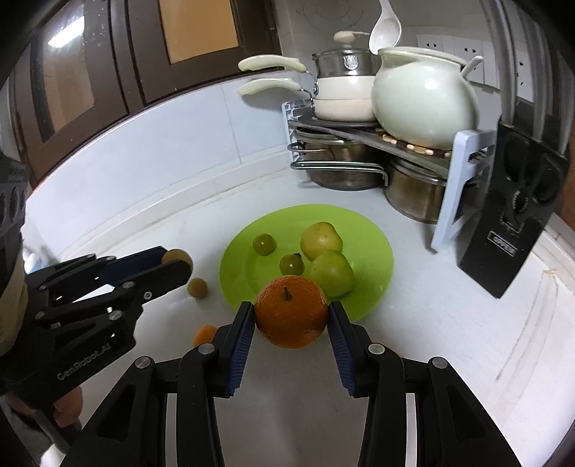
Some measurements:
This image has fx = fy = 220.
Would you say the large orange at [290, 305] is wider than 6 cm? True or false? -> false
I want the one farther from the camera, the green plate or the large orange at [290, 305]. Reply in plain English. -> From the camera's viewpoint, the farther of the green plate and the large orange at [290, 305] is the green plate.
